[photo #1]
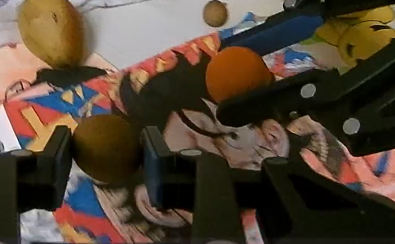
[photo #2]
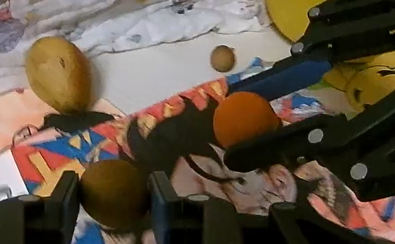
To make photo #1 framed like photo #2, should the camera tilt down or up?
Up
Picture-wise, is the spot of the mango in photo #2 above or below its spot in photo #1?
Below
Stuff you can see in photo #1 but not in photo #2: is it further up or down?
Down
